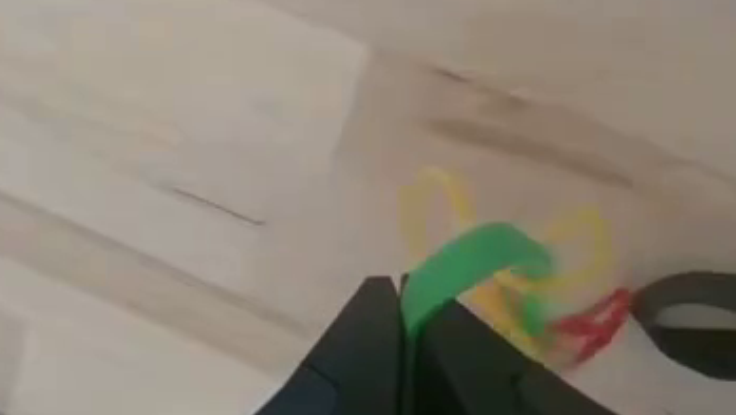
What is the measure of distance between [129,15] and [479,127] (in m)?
0.12

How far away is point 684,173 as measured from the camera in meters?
0.20

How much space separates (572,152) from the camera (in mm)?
202

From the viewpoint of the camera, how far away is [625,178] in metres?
0.20

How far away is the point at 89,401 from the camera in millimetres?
258

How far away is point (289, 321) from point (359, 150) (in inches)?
2.53

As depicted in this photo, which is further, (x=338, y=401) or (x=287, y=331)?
(x=287, y=331)

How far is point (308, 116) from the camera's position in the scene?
0.21 meters

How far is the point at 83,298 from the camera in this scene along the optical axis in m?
0.25

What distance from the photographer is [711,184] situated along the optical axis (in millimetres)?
197

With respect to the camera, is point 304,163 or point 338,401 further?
point 304,163

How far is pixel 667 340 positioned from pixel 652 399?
0.101 feet

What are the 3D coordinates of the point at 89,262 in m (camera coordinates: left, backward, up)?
(0.100, -0.242, -0.020)

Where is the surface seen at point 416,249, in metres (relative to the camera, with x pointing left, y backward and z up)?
(-0.015, -0.218, -0.013)

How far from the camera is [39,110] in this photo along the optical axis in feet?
0.75

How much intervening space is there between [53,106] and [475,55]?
0.14 meters

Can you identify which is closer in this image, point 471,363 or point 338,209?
point 471,363
